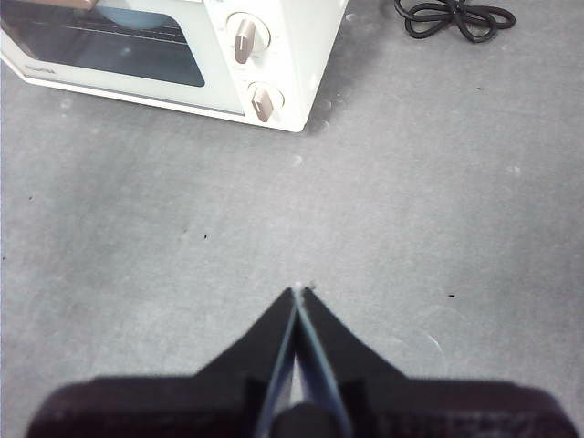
Which is the closer of the two, the spot at pixel (x=172, y=45) or the spot at pixel (x=177, y=140)?
Options: the spot at pixel (x=177, y=140) | the spot at pixel (x=172, y=45)
the spot at pixel (x=172, y=45)
Which is the closer of the two, the spot at pixel (x=509, y=187) or the spot at pixel (x=489, y=345)?
Options: the spot at pixel (x=509, y=187) | the spot at pixel (x=489, y=345)
the spot at pixel (x=489, y=345)
Depth of the spot at pixel (x=513, y=362) from the viewer?
Options: 13.8 inches | 30.0 inches | 64.9 inches | 6.4 inches
13.8 inches
